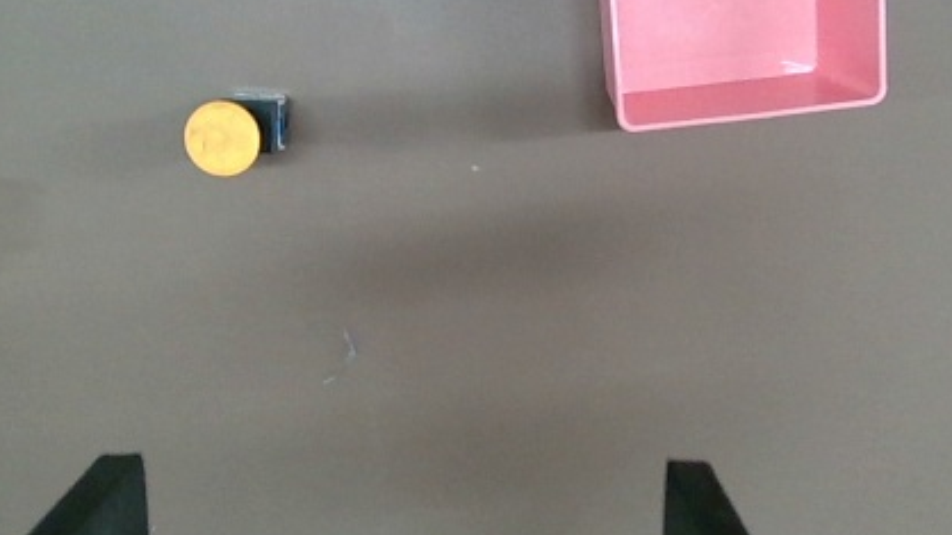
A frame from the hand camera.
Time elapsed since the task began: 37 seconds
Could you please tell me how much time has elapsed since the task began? 37 seconds have elapsed since the task began.
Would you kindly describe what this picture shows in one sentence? The picture shows a plain grey-brown surface with a pink container at the top right, a yellow disc against a small dark block at the upper left, and two dark gripper fingers at the bottom edge.
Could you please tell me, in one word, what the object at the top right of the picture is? Box
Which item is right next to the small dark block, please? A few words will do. A round yellow disc
Is the yellow button at [228, 133] to the gripper's left or to its right? Looks like left.
